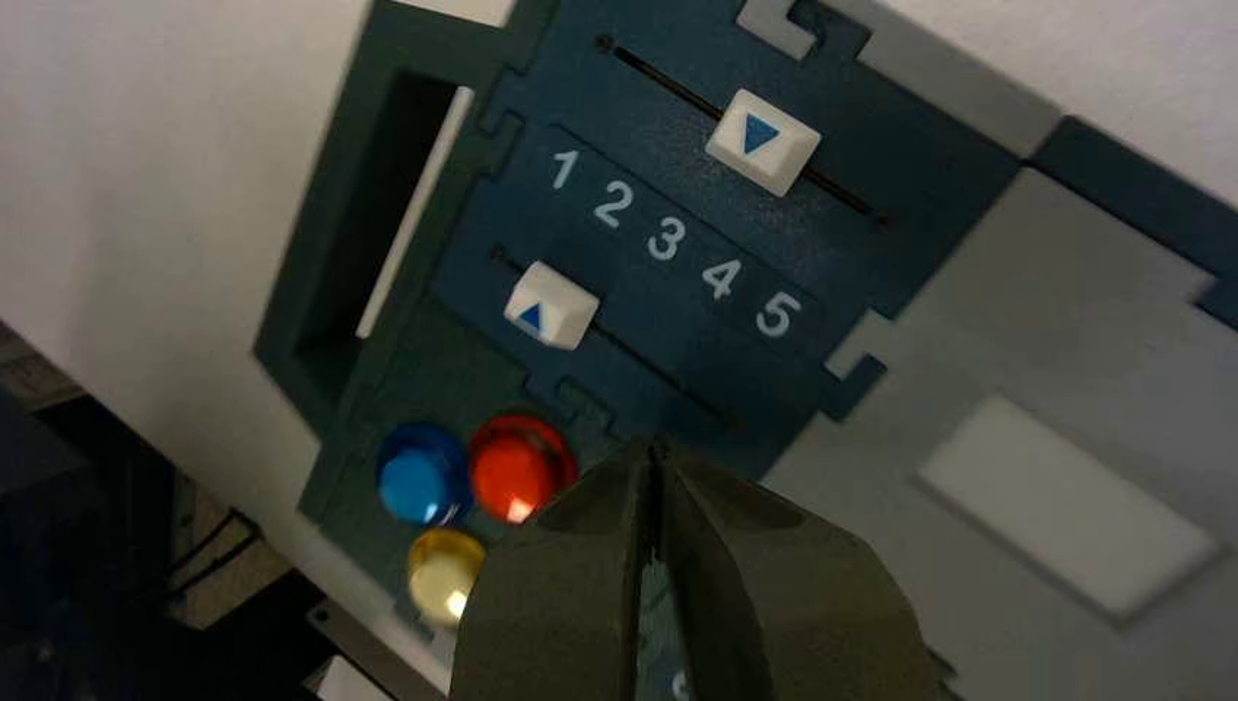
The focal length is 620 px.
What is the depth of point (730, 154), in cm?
12.0
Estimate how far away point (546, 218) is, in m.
0.152
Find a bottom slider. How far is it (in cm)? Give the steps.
Location: (554, 305)
Edges: (514, 284), (586, 331)
Size in pixels = √((586 − 514)² + (331 − 284)²) = 86 px
Actual size ≈ 2.1 cm
Depth = focal length × actual size / size in pixels = 620 × 2.1 / 86 = 15.1 cm
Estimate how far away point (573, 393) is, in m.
0.161
